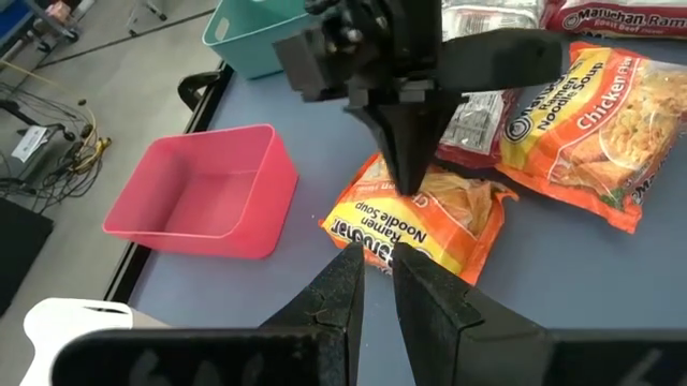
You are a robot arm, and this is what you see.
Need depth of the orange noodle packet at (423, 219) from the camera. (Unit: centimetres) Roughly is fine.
26 cm
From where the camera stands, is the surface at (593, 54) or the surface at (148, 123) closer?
The surface at (593, 54)
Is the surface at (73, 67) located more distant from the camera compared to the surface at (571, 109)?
Yes
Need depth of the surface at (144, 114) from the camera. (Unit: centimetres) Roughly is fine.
242 cm
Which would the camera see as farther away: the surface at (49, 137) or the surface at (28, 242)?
The surface at (49, 137)
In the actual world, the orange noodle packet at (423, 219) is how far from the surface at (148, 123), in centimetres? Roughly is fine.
254 cm
